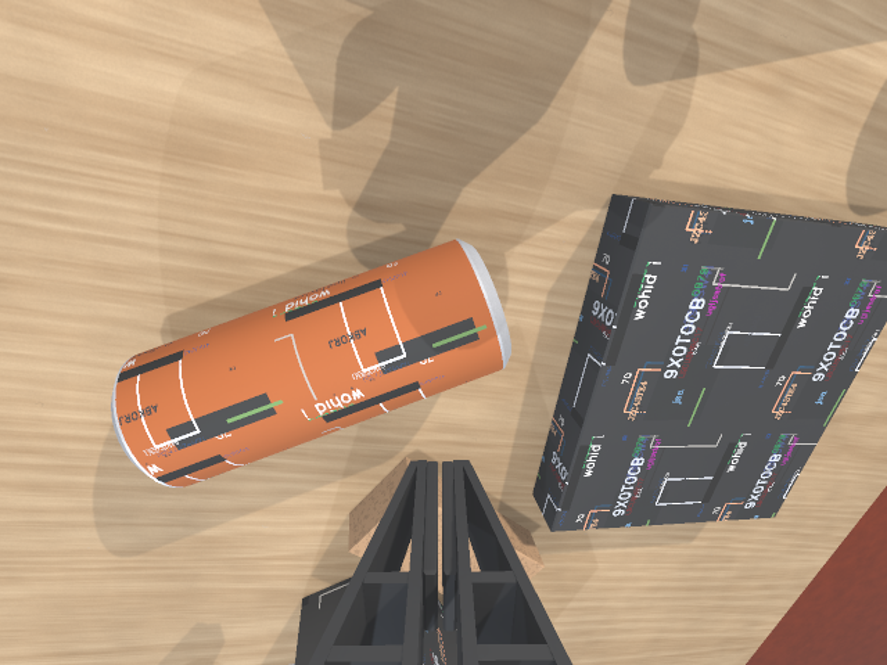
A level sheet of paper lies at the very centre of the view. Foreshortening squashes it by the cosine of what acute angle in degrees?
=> 27°.
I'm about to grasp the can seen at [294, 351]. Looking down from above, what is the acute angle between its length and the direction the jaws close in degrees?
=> 18°.
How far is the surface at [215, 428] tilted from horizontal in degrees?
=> 6°.
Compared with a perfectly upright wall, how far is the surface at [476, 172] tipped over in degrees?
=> 90°.
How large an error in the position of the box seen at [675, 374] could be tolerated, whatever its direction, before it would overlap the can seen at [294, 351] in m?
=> 0.046 meters.
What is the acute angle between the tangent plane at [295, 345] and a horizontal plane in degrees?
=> 43°.
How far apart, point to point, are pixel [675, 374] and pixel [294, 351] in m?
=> 0.166 meters.
